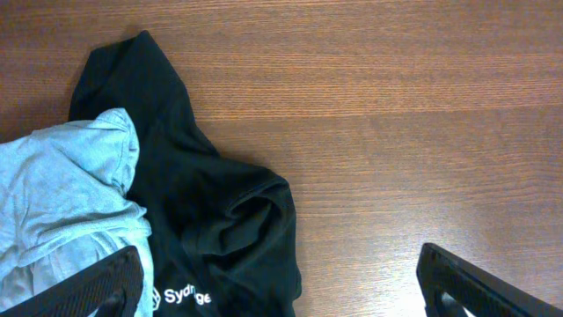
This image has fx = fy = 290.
approach-axis distance from the gripper tips to the light blue garment at pixel (71,220): 118 millimeters
left or right from the fingertips to the light blue garment at pixel (71,220): left
